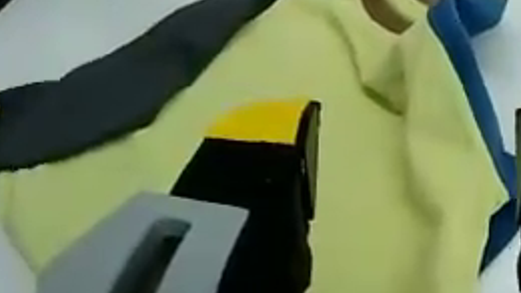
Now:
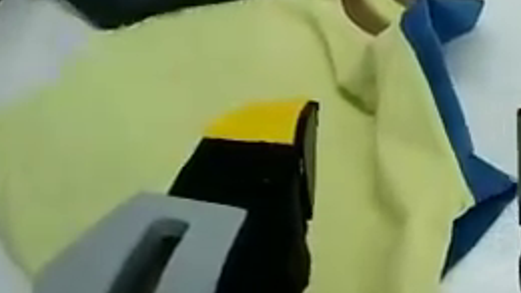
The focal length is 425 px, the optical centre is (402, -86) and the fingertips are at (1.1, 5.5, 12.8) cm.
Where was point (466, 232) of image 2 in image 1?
[500, 228]
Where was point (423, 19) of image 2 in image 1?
[450, 13]
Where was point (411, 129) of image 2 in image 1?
[443, 126]
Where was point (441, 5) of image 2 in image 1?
out of view
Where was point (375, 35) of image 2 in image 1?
[399, 33]
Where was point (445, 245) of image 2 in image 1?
[482, 243]
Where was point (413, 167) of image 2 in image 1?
[447, 165]
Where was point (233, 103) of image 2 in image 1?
[237, 103]
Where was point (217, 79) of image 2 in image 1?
[236, 79]
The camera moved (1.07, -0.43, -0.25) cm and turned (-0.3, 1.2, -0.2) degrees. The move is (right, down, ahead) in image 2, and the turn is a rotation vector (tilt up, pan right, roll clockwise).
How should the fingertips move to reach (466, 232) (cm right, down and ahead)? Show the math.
In image 1: (500, 228)
Lens distortion: too large to triangulate
Depth by eye ≈ 17.5 cm
Right of the camera ≈ 3.3 cm
Down from the camera ≈ 16.6 cm
From the fingertips = (right, down, depth) − fingertips = (3.3, 16.6, 17.5) − (1.1, 5.5, 12.8) = (2.2, 11.1, 4.7) cm
Between the fingers? no
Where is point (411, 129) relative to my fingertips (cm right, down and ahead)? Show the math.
In image 1: (443, 126)
Lens distortion: too large to triangulate
Depth by eye ≈ 23.0 cm
Right of the camera ≈ 0.6 cm
Down from the camera ≈ 12.8 cm
From the fingertips = (right, down, depth) − fingertips = (0.6, 12.8, 23.0) − (1.1, 5.5, 12.8) = (-0.5, 7.3, 10.2) cm
Between the fingers? no
